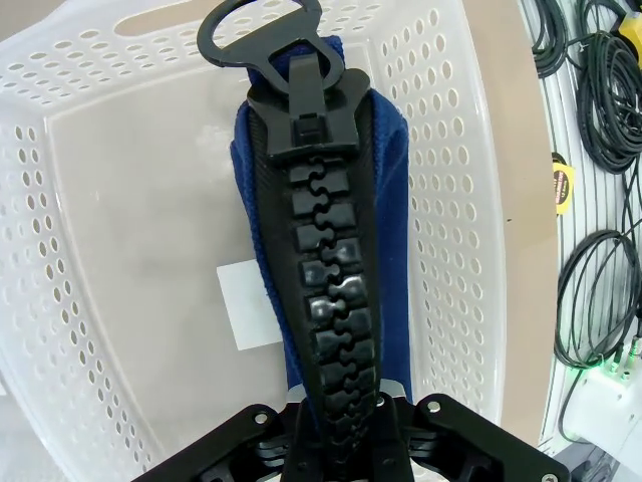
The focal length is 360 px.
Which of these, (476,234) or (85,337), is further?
(85,337)

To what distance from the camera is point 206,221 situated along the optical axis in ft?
0.577

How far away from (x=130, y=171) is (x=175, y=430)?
0.514ft

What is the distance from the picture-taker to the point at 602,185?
1.361 ft

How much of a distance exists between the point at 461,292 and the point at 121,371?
0.625ft

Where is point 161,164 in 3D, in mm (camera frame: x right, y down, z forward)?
(-79, -40, 166)

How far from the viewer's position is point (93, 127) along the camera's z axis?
0.505 ft

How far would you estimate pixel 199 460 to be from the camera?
7.8 cm

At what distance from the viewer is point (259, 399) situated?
202 mm

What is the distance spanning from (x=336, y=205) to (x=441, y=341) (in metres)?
0.147

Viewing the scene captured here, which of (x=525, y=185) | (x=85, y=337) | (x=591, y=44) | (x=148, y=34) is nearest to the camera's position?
(x=148, y=34)

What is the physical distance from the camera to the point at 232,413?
0.656 feet

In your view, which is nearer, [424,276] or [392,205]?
[392,205]

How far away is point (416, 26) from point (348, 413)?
144mm

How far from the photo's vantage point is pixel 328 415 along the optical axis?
0.259ft

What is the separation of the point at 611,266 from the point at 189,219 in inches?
23.85

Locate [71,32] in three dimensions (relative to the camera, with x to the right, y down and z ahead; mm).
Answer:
(-87, -74, 89)

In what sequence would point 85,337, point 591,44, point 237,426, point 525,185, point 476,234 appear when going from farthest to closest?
point 591,44
point 525,185
point 85,337
point 476,234
point 237,426

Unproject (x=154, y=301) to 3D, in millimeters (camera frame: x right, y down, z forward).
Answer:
(-87, 30, 178)

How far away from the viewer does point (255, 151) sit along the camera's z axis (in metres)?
0.084

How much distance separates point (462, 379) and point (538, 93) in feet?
0.645

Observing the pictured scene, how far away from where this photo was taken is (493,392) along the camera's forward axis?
153 millimetres
